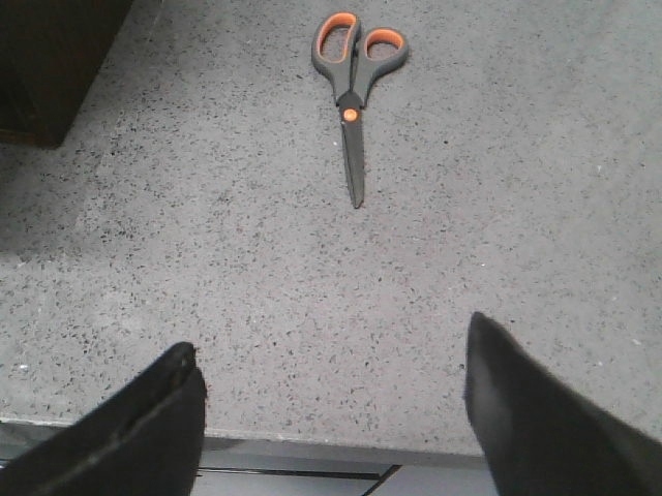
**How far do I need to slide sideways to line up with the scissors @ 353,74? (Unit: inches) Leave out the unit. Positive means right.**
0.6

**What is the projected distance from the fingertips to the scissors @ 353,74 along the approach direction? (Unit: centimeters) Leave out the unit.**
32.4

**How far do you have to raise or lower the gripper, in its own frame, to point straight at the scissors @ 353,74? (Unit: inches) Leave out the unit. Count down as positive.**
-1.9

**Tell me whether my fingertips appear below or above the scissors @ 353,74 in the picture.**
below

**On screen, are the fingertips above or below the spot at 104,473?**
above

